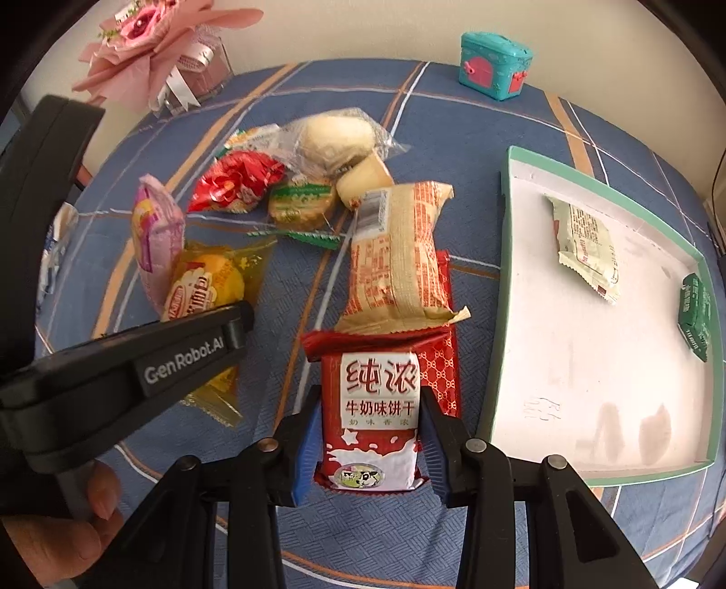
**Checking: how far is the point at column 441, row 419 from my camera right now? (in inches)**
The depth is 4 inches.

**Checking: how far is the point at column 577, row 258 from my camera right now? (in inches)**
The depth is 6 inches.

**Checking: how far is the red milk-biscuit packet near column 375, row 408 from my camera right now? (in inches)**
The depth is 4 inches.

**Checking: how far is the point at column 366, row 269 from my camera right now? (in inches)**
The depth is 5 inches.

**Checking: how far is the point at column 582, row 426 from my camera right now? (in inches)**
The depth is 5 inches.

**Checking: how far is the point at column 377, row 486 from my camera right now? (in inches)**
The depth is 4 inches.

**depth from camera for the point at column 187, row 452
(in inches)**
It's 6 inches away.

**Given 3 inches, is the point at column 481, row 184 nearer the camera than that? Write 1 for yes and 0 for no.**
0

